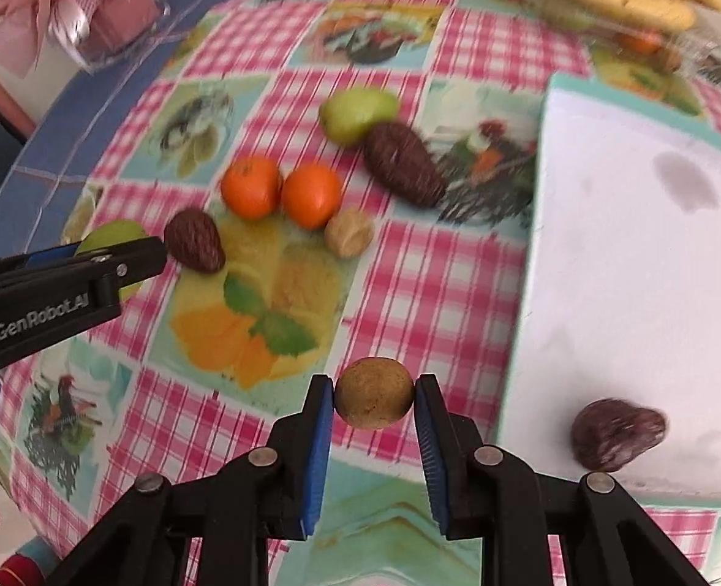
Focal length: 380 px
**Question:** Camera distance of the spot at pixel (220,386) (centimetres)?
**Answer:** 19.3 cm

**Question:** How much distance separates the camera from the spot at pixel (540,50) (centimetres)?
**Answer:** 23.0 cm

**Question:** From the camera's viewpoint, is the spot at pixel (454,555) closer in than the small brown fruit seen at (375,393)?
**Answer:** no

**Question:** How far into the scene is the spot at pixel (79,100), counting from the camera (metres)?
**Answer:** 0.355 m

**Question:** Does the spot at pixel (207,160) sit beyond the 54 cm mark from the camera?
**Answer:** no

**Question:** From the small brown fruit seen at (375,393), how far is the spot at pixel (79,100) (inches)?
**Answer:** 21.4 in

